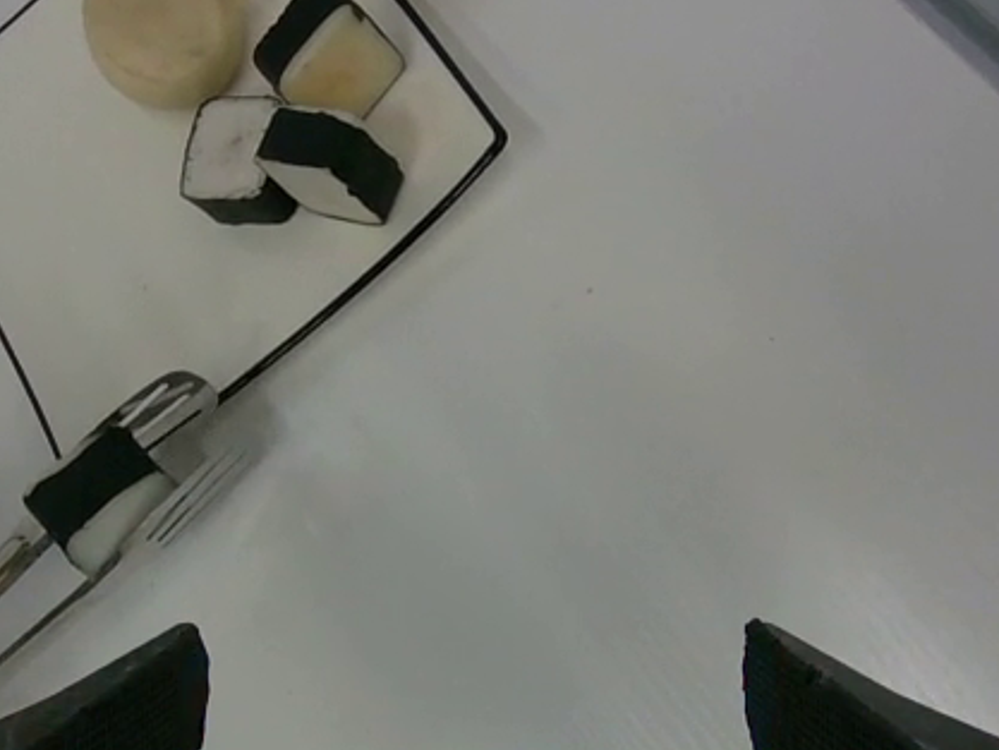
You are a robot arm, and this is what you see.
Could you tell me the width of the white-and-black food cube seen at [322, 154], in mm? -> about 48 mm
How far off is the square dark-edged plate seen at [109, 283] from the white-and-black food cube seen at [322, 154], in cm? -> about 13.1 cm
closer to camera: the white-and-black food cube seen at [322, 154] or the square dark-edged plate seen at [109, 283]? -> the white-and-black food cube
